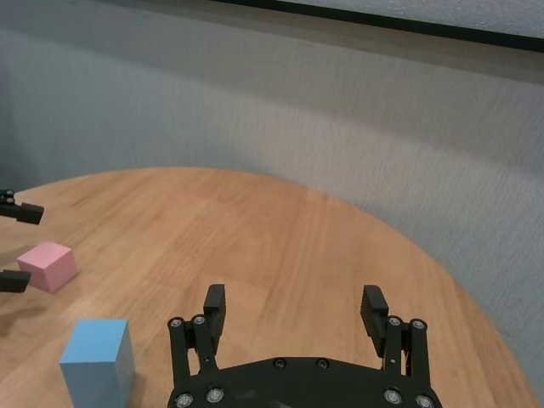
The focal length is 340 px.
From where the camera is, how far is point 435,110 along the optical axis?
1.340ft

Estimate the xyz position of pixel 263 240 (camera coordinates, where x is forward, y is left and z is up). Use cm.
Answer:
(40.5, 1.1, -4.1)

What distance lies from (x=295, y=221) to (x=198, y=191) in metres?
0.148

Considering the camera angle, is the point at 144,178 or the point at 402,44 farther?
the point at 144,178

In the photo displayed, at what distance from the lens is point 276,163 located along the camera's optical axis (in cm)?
55.3

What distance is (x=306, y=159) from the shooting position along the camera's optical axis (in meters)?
0.523

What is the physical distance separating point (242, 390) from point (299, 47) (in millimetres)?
452

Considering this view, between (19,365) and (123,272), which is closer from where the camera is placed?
(19,365)

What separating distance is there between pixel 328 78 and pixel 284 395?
431mm

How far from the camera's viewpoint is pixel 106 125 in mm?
727

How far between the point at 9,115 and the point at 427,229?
3.537ft

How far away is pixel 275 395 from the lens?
3.94 inches

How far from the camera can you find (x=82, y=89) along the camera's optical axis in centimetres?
71.9

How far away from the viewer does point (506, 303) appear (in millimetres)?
460

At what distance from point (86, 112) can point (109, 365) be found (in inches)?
27.75

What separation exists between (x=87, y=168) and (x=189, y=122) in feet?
1.251

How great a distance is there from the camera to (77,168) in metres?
0.852

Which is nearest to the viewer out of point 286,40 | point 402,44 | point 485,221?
point 402,44

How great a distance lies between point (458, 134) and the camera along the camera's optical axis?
0.407 meters

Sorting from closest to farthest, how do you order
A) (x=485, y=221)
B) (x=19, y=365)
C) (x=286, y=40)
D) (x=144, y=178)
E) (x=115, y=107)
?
(x=19, y=365), (x=485, y=221), (x=286, y=40), (x=144, y=178), (x=115, y=107)

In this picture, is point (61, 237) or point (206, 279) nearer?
point (206, 279)

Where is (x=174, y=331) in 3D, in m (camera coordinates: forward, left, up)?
(0.135, 0.039, -0.051)

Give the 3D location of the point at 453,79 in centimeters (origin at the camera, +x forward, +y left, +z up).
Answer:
(38.6, -21.1, 14.7)
